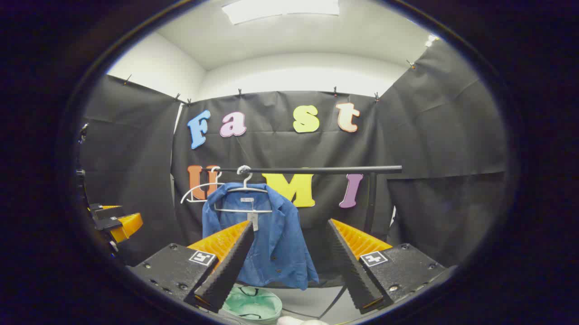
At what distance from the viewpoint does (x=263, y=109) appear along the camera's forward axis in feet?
3.466

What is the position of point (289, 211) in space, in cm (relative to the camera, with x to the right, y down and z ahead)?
(-0.4, 17.6, 47.2)

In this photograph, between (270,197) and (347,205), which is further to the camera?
(347,205)

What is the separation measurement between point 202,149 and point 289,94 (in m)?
0.868

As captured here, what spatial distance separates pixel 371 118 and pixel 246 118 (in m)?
1.029

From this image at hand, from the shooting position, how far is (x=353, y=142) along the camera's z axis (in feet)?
3.342

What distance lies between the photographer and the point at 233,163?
965 mm

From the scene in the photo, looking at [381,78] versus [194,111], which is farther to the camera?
[381,78]

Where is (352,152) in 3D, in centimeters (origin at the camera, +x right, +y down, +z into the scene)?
(46.5, -11.4, 100.2)

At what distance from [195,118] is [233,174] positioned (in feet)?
2.336

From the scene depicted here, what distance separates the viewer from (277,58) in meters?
1.567

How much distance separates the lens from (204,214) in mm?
452

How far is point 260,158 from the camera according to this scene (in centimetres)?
97.6

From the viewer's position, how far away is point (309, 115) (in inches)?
41.20

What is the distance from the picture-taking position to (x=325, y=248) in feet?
2.908

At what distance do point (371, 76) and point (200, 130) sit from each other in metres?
2.148

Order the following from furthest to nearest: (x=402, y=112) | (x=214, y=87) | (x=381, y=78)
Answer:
(x=214, y=87) > (x=381, y=78) > (x=402, y=112)

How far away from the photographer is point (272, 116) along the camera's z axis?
3.430 feet

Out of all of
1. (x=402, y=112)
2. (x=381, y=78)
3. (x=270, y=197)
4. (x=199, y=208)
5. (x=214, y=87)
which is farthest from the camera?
(x=214, y=87)

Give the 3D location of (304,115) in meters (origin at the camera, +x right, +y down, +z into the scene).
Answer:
(0.107, -0.446, 1.046)

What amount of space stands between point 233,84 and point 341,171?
1.979 meters

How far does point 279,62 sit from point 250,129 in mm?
1455

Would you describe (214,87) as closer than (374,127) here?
No
